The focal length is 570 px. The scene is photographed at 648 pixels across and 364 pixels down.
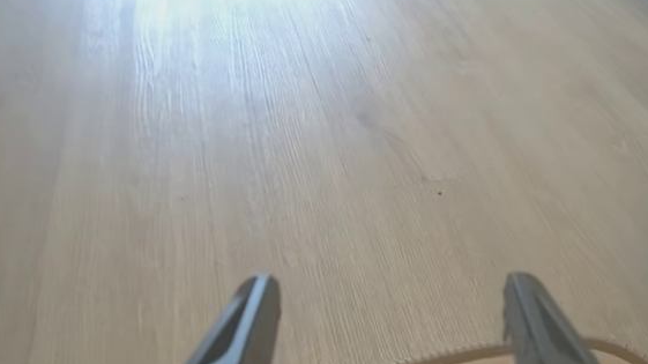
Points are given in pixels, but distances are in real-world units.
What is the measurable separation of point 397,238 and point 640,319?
0.996ft

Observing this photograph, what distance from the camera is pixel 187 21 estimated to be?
1.108 metres

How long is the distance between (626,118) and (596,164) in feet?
0.496

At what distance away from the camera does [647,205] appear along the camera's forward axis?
74.2 cm

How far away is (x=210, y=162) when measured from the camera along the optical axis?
81.5 centimetres

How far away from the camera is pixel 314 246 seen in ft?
2.288

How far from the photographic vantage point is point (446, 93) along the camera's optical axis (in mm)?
946

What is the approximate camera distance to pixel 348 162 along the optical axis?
0.814 meters

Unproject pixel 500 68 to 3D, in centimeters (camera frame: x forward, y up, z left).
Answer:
(100.4, 20.5, -31.7)

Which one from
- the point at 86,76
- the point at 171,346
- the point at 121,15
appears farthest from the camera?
the point at 121,15

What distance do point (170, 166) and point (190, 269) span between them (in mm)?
187

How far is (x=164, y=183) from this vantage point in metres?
0.783

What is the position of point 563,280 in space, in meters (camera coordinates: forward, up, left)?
(0.647, -0.118, -0.287)

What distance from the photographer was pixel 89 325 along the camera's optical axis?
2.045ft

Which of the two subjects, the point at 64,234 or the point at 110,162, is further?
the point at 110,162

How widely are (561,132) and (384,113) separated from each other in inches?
11.20

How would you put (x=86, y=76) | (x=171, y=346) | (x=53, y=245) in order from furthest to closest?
(x=86, y=76) > (x=53, y=245) > (x=171, y=346)

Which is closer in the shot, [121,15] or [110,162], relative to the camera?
[110,162]

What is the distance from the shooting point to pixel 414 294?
63.9cm

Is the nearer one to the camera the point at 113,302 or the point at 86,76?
the point at 113,302

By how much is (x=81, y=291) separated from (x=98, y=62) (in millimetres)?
476

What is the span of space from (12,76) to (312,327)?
66.9 cm

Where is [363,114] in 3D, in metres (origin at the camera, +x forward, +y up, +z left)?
(0.895, 0.104, -0.061)
